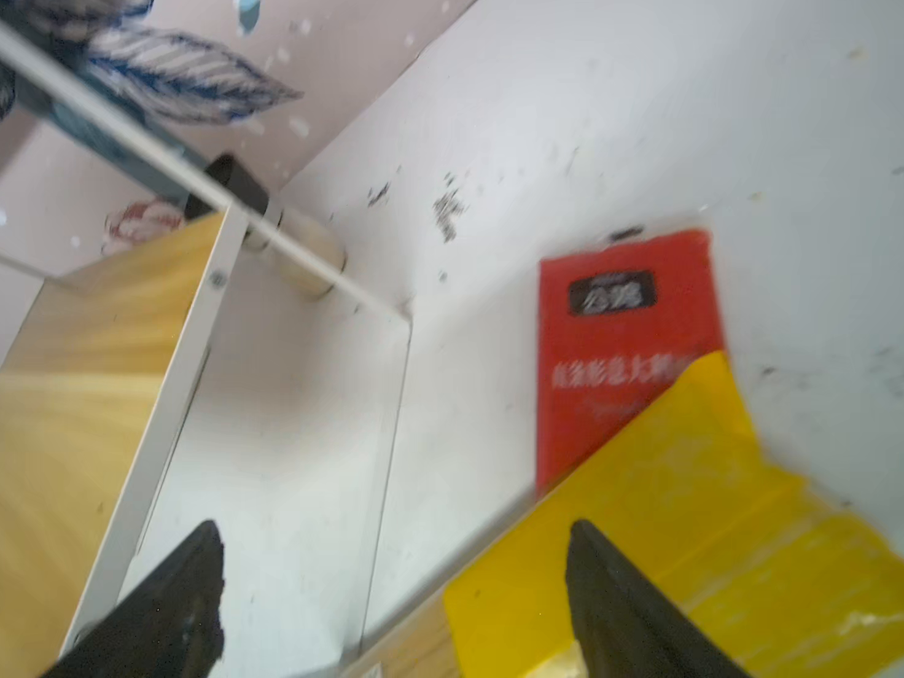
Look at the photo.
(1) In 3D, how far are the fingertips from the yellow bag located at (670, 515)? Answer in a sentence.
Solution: Measured at the fingertips, my distance to the yellow bag is 11.6 cm.
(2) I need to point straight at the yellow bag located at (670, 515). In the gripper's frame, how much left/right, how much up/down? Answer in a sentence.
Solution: The in-plane displacement from the gripper axis to the yellow bag located at (670, 515) amounts to 10.1 cm to the right and 4.4 cm down.
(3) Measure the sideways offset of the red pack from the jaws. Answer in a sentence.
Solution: Measured left/right from the fingertips, the red pack sits 11.3 cm to the right.
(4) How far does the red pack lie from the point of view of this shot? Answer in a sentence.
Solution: The red pack lies at roughly 20.0 cm from the camera.
